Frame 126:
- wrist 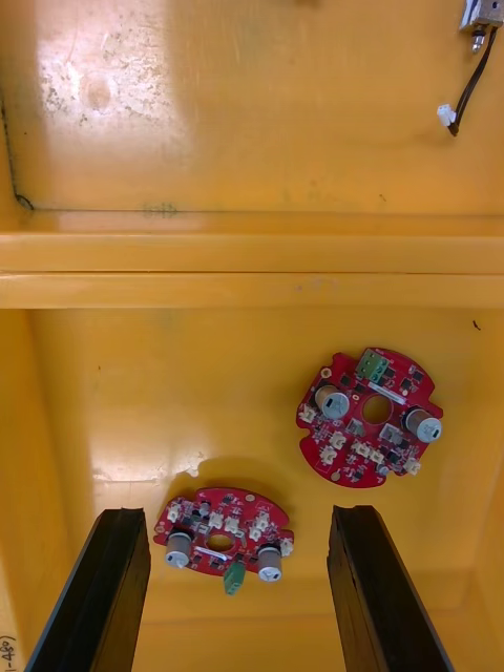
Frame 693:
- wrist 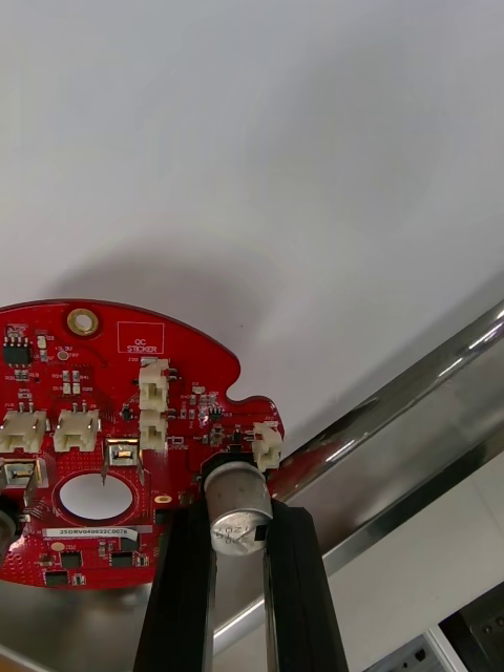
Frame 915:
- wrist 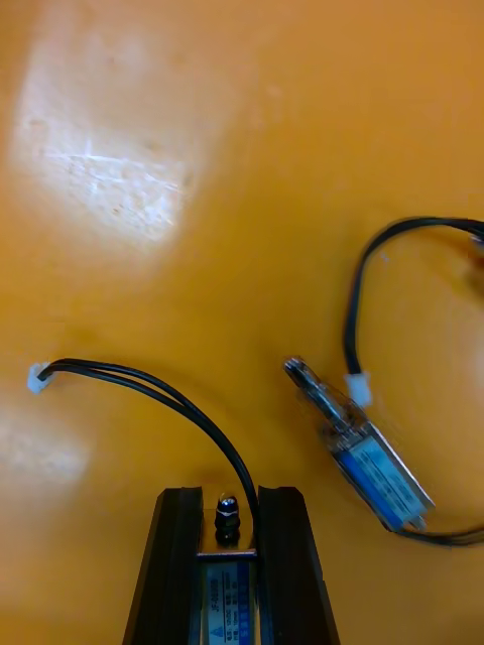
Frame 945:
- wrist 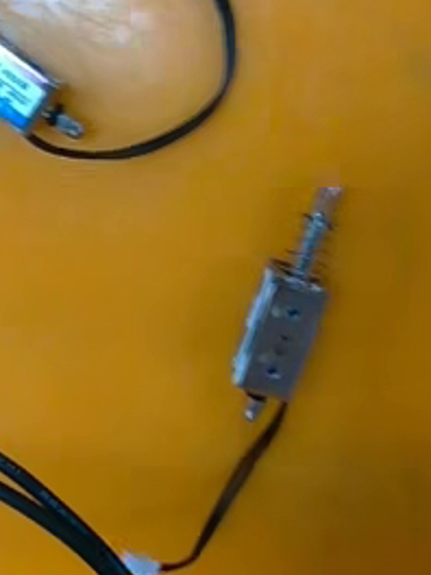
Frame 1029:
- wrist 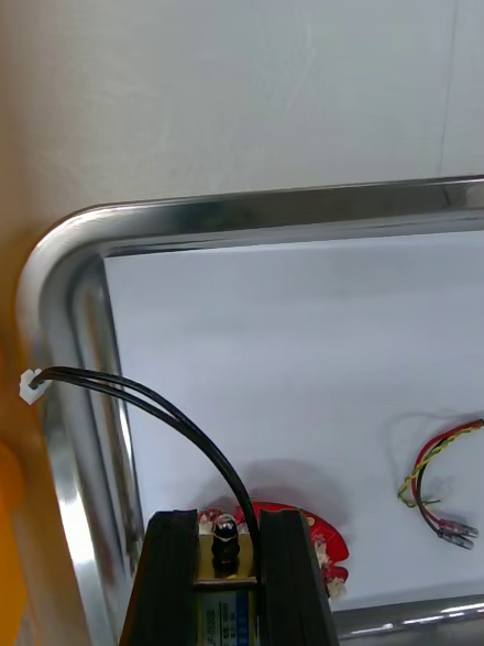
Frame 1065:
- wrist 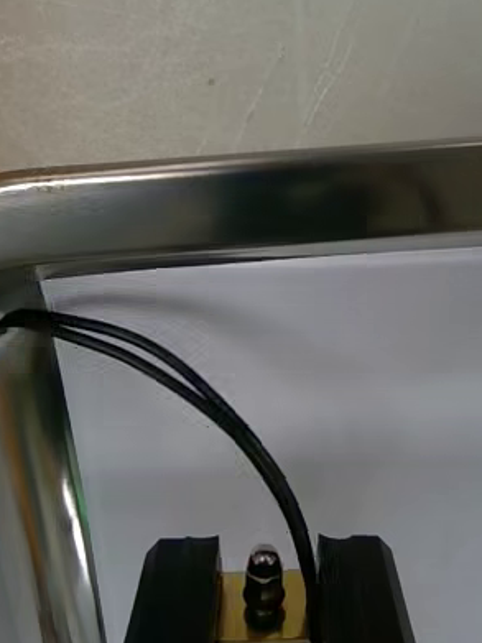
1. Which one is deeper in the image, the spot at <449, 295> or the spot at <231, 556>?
spot at <231, 556>
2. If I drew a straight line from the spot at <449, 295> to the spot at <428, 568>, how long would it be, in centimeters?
6.0
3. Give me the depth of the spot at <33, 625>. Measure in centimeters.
13.3
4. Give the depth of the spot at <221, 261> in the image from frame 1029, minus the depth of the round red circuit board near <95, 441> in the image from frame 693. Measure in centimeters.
7.5
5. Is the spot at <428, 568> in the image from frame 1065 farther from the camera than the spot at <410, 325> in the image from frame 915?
yep
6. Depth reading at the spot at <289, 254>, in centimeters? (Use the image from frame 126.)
16.5
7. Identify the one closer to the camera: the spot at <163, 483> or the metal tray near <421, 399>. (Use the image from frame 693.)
spot at <163, 483>
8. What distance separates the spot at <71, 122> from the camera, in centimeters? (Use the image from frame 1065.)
10.8
